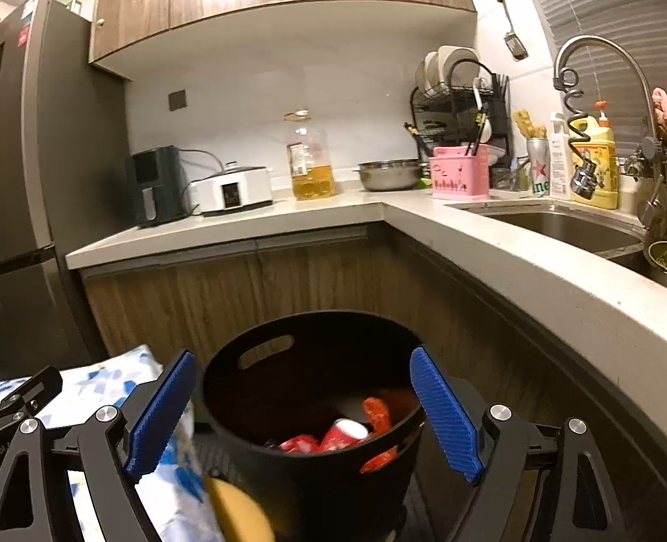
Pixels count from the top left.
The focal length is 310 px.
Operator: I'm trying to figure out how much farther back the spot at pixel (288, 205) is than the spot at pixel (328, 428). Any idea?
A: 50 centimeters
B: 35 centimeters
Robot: A
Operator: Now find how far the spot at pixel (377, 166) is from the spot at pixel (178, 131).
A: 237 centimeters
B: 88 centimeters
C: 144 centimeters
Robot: B
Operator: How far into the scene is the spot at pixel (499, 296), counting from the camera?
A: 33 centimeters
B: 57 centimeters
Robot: A
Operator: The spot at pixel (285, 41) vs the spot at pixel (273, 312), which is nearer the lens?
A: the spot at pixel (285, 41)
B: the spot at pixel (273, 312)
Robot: B
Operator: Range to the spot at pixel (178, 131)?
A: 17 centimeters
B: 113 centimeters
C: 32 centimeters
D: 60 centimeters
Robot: B
